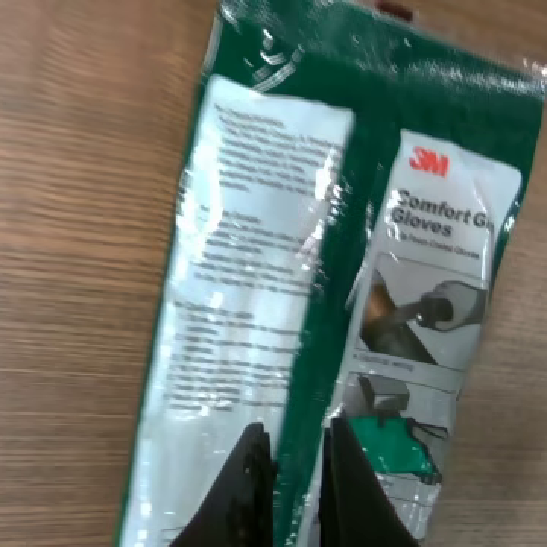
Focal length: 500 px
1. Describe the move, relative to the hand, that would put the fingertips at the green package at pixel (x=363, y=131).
The green package at pixel (x=363, y=131) is 2.4 cm right, 4.0 cm up and 11.3 cm forward.
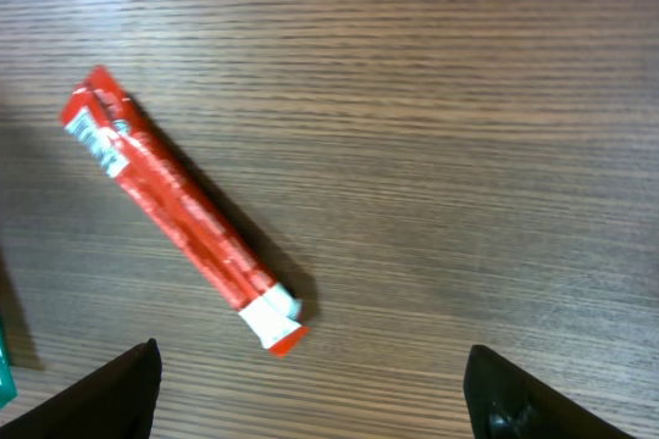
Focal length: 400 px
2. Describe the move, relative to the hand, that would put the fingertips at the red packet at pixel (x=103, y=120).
The red packet is 9.1 cm left, 3.9 cm up and 10.0 cm forward.
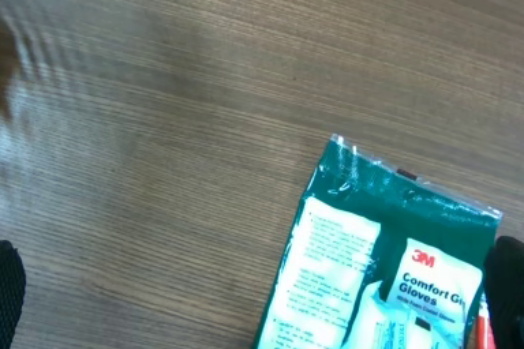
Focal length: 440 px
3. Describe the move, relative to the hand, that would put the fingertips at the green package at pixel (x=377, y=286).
The green package is 7.8 cm right, 15.4 cm down and 13.2 cm forward.
